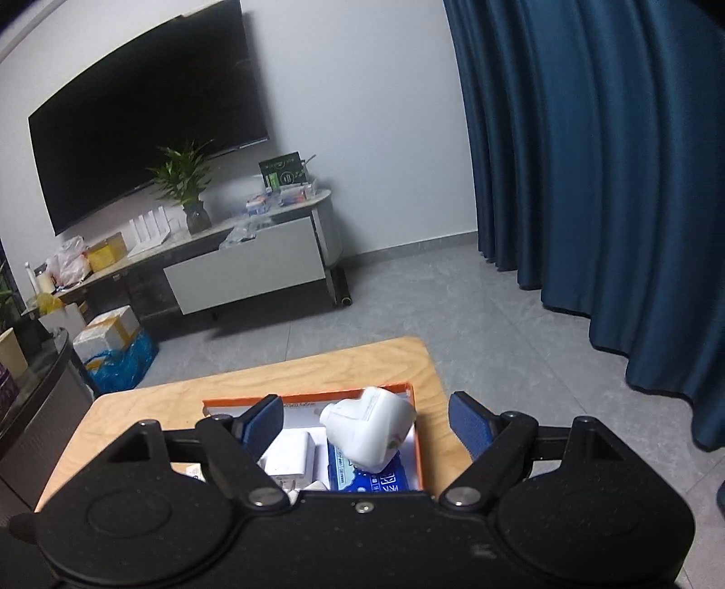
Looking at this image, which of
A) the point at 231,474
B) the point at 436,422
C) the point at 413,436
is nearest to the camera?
the point at 231,474

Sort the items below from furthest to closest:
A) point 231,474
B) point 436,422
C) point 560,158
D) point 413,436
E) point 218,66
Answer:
point 218,66
point 560,158
point 436,422
point 413,436
point 231,474

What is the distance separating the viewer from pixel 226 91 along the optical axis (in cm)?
113.1

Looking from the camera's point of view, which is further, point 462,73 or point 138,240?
point 138,240

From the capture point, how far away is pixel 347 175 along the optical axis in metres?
1.480

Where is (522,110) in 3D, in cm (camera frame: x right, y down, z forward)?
(52.1, -69.3, 88.2)

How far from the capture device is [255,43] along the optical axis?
1.096 m

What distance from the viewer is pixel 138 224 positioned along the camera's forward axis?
1369mm

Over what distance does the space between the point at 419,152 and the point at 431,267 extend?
55.7 cm

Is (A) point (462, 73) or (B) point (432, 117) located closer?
(A) point (462, 73)

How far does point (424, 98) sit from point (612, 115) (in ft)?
3.212

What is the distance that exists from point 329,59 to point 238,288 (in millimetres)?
1092

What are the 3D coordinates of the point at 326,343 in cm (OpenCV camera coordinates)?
(-13.7, 8.9, 118.8)

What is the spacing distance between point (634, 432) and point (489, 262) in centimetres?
105.6

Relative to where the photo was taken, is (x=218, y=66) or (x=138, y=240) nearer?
(x=218, y=66)

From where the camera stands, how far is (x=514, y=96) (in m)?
0.866

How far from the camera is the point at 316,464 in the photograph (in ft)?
0.971

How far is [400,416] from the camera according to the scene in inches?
9.60

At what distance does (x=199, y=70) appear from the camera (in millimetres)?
1049

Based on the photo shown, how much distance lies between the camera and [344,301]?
138.2cm

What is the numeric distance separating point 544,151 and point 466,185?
685 millimetres

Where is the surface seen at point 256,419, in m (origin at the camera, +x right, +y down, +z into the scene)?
(-0.037, 0.034, 0.106)

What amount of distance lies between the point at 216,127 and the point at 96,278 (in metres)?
0.872
